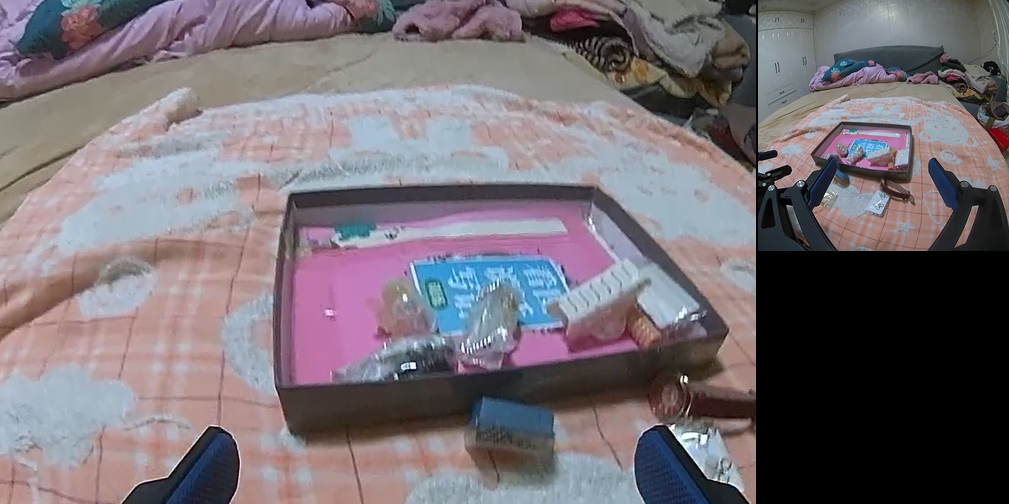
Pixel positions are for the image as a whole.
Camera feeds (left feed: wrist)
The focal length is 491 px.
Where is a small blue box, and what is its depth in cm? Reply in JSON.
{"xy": [507, 427], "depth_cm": 24.6}
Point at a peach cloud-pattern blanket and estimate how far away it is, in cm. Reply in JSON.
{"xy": [76, 397], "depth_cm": 25.9}
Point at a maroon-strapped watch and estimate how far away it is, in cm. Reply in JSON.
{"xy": [712, 404], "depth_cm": 27.2}
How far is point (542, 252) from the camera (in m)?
0.429
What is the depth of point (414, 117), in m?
0.711
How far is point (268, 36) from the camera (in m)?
1.268
